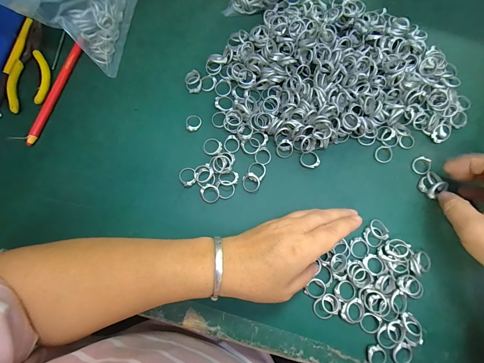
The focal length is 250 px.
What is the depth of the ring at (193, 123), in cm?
30.0
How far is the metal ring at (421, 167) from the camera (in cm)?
29.2
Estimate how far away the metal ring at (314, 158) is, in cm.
29.1
